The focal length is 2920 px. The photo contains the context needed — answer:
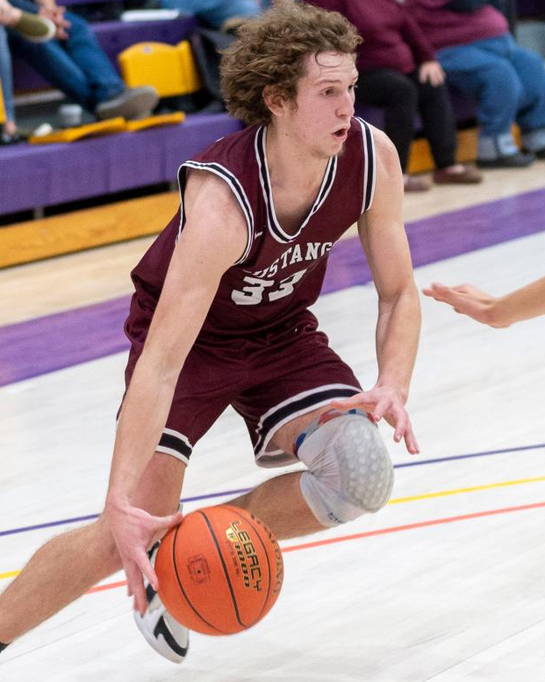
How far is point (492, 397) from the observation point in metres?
9.82

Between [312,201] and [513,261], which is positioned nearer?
[312,201]

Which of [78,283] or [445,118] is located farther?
[445,118]

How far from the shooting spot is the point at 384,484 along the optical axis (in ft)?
19.4

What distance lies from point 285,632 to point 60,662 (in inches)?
20.9

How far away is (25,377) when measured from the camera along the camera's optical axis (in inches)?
431

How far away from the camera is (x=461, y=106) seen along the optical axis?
63.1ft

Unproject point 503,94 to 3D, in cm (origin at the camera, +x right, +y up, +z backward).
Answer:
(145, 155, -1842)

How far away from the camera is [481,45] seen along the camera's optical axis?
18.6 meters

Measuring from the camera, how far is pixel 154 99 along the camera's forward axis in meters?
15.8

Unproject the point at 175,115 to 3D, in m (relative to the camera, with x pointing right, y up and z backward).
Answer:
(-0.53, 1.23, -16.01)

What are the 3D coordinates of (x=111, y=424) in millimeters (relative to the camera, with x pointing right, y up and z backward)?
(-539, -278, -9750)

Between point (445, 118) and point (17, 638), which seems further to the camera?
point (445, 118)

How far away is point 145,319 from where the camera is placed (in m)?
6.22

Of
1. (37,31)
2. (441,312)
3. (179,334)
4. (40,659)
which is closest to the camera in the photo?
(179,334)

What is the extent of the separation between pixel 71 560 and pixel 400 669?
818 millimetres

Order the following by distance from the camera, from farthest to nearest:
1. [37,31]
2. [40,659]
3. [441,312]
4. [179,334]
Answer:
1. [37,31]
2. [441,312]
3. [40,659]
4. [179,334]

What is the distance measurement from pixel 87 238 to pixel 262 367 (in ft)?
29.6

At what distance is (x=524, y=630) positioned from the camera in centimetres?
635

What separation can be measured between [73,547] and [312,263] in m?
0.85

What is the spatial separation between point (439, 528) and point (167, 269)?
1847mm

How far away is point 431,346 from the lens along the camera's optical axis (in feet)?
36.5

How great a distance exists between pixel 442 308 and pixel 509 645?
6.12 metres
